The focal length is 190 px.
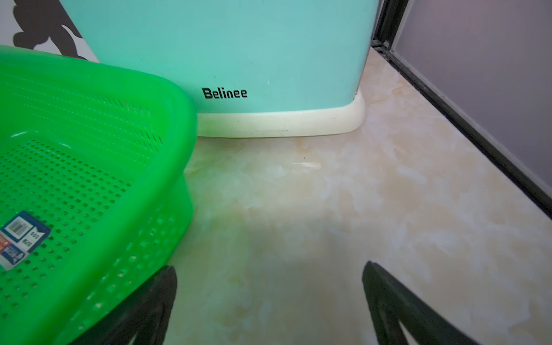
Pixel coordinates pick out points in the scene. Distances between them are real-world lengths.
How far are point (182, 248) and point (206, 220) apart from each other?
2.7 cm

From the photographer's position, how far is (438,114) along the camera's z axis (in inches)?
8.85

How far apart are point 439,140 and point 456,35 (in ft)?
0.62

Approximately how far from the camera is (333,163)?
196 mm

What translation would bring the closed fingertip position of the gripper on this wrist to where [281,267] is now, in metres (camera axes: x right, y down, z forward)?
(0.009, 0.022, 0.052)

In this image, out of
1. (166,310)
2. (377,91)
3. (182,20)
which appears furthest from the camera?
(377,91)

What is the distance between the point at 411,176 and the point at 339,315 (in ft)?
0.43

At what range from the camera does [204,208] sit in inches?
7.04

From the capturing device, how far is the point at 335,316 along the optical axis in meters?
0.13

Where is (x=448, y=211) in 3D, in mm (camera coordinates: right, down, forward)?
(150, 36, 161)

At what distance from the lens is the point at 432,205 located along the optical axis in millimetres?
165

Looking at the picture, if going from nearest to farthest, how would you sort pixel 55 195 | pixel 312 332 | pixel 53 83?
1. pixel 312 332
2. pixel 53 83
3. pixel 55 195

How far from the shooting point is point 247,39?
15.0 cm

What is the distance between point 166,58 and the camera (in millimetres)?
169

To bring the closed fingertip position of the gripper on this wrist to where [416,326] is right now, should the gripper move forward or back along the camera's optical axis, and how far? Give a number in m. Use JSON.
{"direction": "back", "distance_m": 0.031}

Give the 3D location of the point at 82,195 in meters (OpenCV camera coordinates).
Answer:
(-0.191, 0.029, 0.198)

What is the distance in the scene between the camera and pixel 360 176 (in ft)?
0.61

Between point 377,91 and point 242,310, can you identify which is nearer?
point 242,310

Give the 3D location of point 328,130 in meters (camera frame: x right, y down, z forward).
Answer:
(0.062, -0.034, 0.203)

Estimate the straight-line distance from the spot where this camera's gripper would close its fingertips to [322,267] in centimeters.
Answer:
6.7

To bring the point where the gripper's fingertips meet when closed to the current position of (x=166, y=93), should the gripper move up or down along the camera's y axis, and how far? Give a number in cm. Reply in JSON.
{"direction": "up", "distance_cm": 9.3}

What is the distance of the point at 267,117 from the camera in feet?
0.64

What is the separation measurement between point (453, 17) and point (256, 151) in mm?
340

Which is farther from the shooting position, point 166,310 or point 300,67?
point 300,67

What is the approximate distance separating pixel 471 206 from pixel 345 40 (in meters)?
0.16

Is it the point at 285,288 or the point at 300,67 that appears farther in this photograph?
the point at 300,67

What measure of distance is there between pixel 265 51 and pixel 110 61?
146 millimetres
